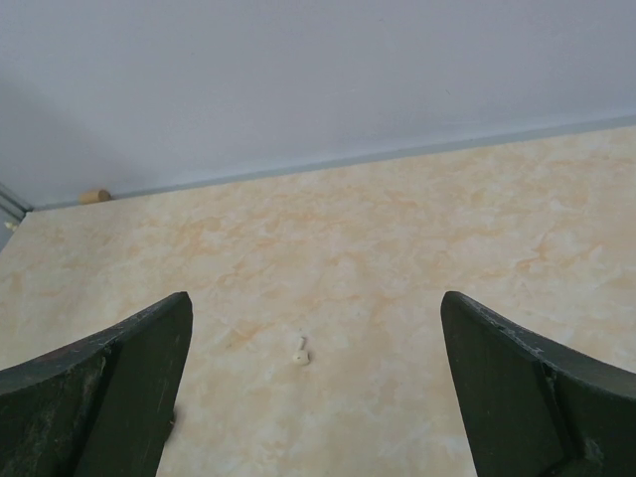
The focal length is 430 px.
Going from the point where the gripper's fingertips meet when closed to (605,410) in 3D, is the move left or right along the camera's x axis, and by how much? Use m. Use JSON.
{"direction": "right", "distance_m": 0.043}

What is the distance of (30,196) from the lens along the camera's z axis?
2.823ft

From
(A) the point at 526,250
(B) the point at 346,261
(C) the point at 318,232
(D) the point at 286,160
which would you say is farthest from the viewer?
(D) the point at 286,160

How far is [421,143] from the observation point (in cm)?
58.6

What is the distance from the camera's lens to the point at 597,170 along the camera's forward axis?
0.453 metres

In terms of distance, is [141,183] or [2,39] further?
[141,183]

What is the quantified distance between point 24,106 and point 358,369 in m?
0.636

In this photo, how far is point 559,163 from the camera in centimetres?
47.5

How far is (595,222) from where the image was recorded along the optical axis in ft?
1.373

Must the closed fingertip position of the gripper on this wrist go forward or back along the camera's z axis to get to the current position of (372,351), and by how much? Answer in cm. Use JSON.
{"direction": "forward", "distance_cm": 27.3}

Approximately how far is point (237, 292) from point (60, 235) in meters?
0.422

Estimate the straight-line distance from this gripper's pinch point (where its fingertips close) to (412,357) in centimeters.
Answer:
28.5

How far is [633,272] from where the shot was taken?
37.8cm

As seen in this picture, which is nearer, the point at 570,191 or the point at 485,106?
the point at 570,191

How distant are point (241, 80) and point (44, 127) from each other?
365 mm

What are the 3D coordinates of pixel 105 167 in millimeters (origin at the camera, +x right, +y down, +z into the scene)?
(-367, -123, 748)

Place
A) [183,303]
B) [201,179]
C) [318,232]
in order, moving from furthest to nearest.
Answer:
[201,179] → [318,232] → [183,303]

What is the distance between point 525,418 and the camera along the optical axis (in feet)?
0.284

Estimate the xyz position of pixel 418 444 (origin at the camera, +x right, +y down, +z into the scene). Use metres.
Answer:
(0.085, 0.174, 0.357)

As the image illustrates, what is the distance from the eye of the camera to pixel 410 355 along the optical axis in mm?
406

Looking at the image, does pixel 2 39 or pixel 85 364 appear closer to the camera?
pixel 85 364

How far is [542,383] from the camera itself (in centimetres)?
8.0

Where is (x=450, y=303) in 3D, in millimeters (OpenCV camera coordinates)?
(43, 21, 137)

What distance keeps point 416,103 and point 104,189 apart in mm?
583

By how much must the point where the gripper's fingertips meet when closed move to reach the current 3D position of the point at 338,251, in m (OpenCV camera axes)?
(0.025, -0.005, 0.363)

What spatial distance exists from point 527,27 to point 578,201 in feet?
0.622

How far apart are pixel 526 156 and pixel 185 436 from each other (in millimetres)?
488
